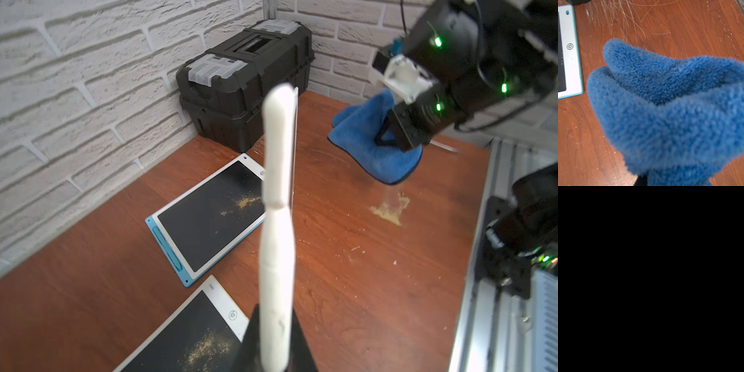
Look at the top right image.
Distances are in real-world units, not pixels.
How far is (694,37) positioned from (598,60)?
21.8cm

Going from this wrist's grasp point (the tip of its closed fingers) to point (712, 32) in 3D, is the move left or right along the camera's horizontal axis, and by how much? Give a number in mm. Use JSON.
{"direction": "right", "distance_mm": 133}

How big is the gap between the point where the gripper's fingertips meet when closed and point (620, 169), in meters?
0.157

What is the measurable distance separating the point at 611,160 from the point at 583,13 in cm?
29.6

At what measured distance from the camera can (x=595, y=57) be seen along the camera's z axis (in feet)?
0.785

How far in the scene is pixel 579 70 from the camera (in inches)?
9.24

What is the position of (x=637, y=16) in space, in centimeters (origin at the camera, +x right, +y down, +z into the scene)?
(-2.9, -16.3, 24.6)

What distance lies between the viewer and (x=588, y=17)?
0.828ft

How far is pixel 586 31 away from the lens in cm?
24.8

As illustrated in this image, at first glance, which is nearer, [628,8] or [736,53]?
[736,53]

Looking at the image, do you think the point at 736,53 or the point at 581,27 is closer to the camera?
the point at 736,53

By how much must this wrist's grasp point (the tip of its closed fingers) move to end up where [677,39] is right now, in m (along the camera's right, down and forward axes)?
(0.048, -0.165, 0.138)

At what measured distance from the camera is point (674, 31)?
23.6cm

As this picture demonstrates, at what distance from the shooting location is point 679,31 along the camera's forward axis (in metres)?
0.235

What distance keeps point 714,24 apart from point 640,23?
0.176 metres

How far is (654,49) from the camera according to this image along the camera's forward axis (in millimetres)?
233

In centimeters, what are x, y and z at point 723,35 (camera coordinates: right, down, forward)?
(17.5, -13.0, 22.7)

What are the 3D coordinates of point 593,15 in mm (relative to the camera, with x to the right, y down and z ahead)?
(-125, -161, 252)

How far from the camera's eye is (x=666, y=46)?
0.232 meters

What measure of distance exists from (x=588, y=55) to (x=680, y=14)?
226 mm

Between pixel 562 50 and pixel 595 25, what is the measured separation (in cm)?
8.3

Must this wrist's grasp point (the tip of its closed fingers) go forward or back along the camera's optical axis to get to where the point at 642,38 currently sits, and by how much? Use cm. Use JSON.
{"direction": "forward", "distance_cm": 14.4}

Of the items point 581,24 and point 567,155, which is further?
point 581,24

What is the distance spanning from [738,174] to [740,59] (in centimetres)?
23.5

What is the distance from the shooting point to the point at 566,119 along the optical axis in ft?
0.746
